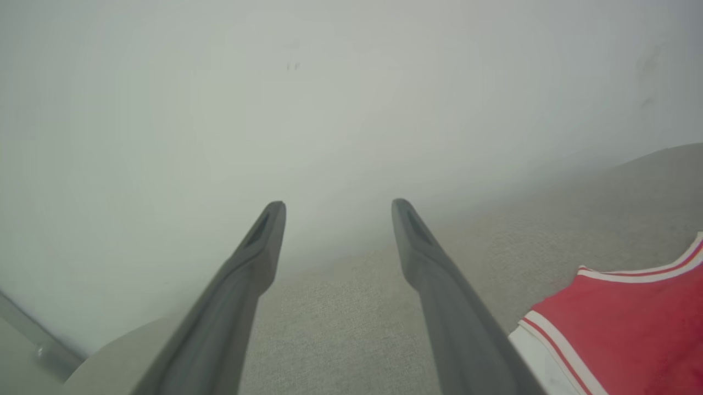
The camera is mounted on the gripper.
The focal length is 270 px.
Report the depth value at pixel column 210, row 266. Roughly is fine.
Somewhere near 52 cm.
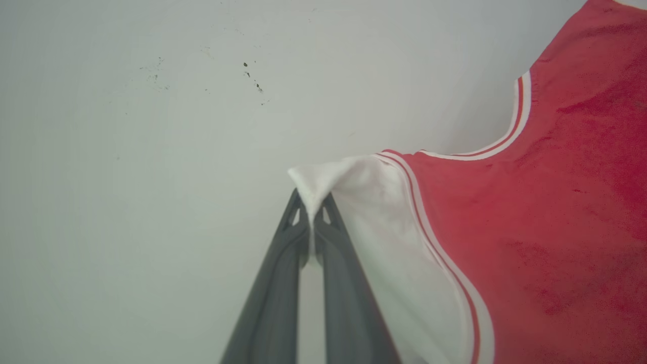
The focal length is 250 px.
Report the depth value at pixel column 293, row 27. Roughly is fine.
Somewhere near 31 cm.
